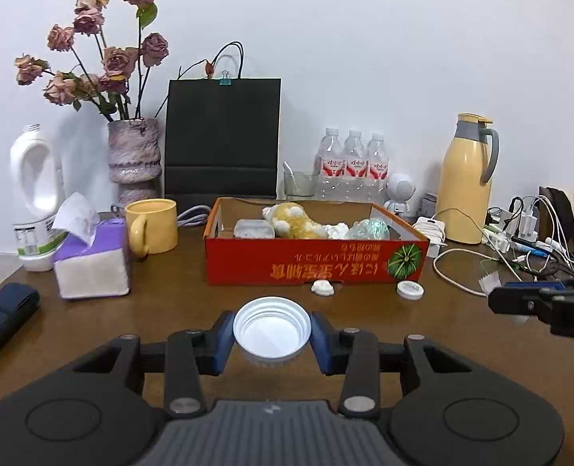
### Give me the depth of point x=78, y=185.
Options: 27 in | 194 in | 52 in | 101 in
27 in

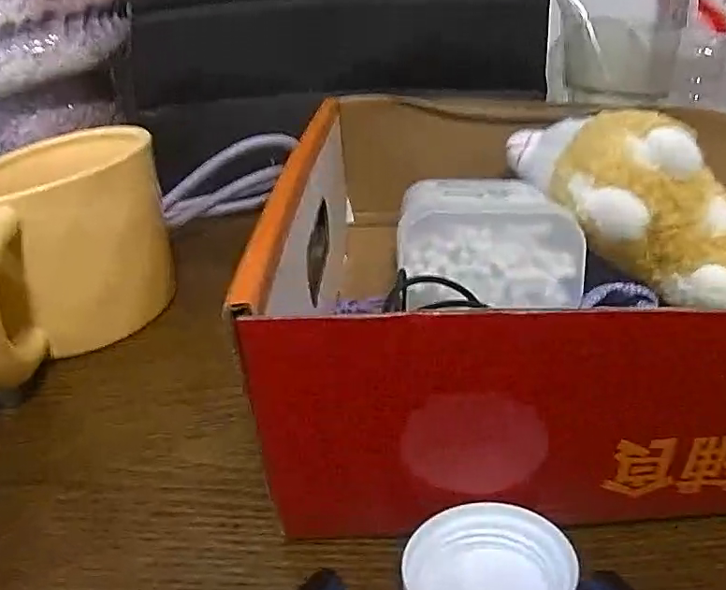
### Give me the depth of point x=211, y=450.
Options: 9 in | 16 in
9 in

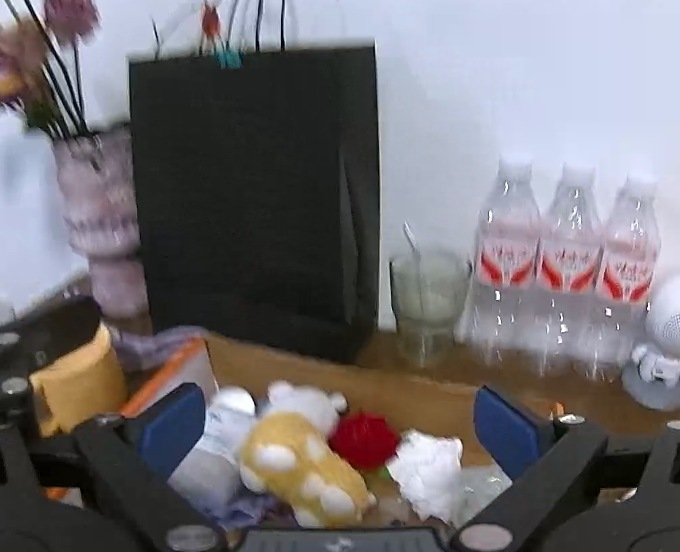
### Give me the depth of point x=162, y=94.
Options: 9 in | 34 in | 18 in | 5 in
18 in

